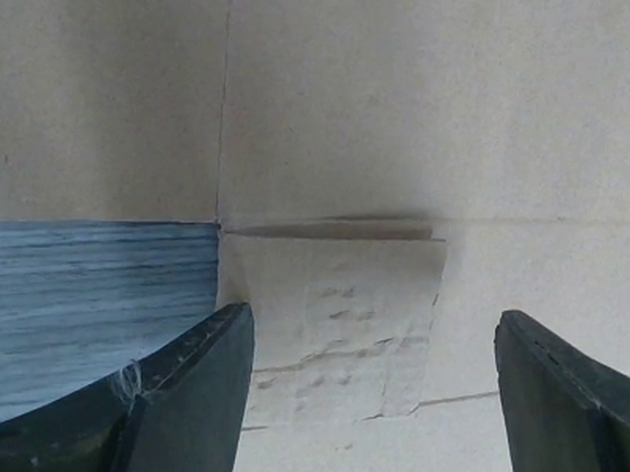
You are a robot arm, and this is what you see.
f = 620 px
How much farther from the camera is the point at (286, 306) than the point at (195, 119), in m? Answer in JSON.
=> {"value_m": 0.026}
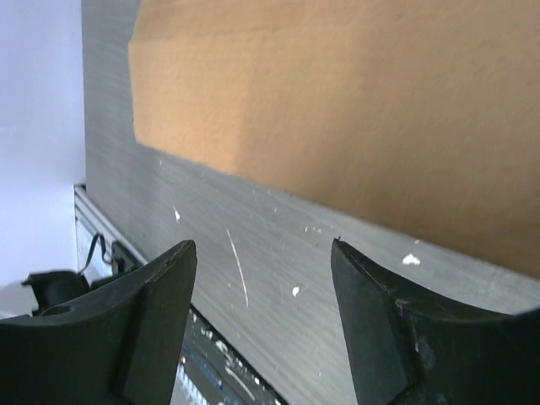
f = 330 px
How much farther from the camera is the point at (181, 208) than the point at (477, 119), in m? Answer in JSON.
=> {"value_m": 0.309}
